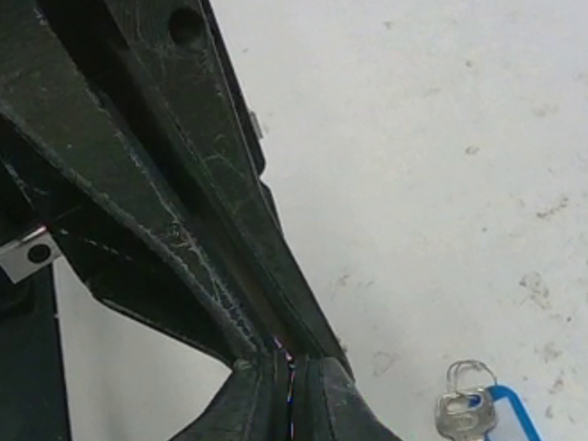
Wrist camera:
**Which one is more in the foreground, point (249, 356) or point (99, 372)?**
Point (249, 356).

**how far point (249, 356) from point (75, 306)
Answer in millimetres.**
275mm.

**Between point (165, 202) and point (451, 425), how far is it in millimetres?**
206mm.

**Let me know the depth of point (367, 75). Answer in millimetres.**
494mm.

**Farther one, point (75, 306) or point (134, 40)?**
Point (75, 306).

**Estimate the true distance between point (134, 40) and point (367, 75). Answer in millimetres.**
349mm.

